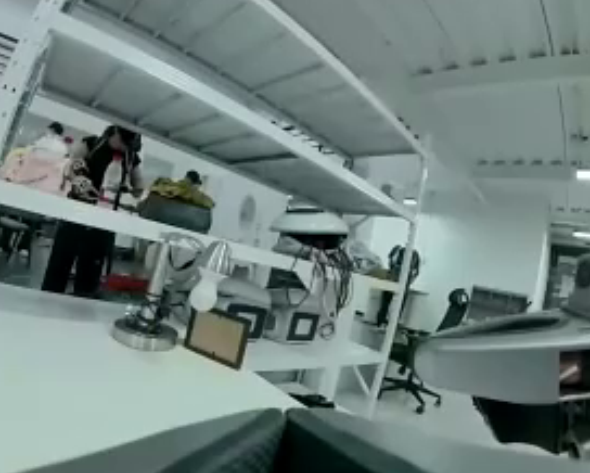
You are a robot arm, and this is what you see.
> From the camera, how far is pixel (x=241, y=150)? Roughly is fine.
1.4 metres.
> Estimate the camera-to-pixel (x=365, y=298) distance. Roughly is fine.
5.3 metres.
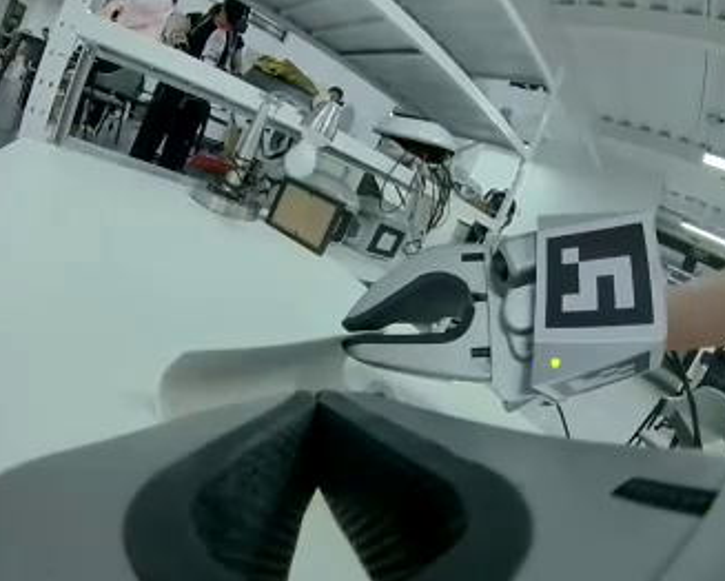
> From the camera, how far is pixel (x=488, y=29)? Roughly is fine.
1.2 metres.
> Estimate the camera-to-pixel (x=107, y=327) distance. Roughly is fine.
0.2 metres.
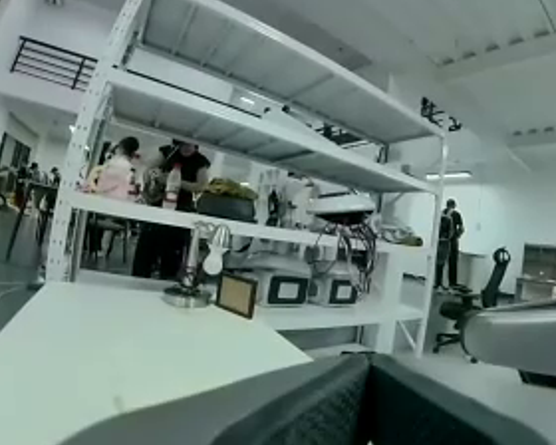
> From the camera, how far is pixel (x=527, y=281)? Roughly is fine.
3.8 metres.
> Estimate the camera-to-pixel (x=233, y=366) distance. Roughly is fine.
0.6 metres.
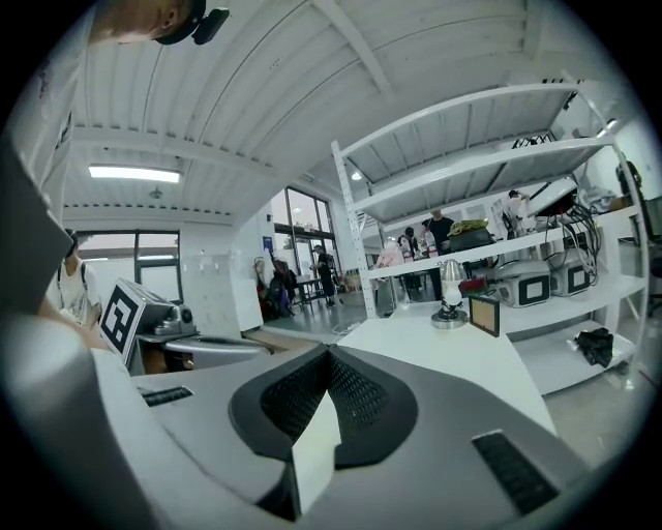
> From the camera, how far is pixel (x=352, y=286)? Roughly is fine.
5.1 metres.
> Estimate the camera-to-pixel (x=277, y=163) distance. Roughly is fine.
2.1 metres.
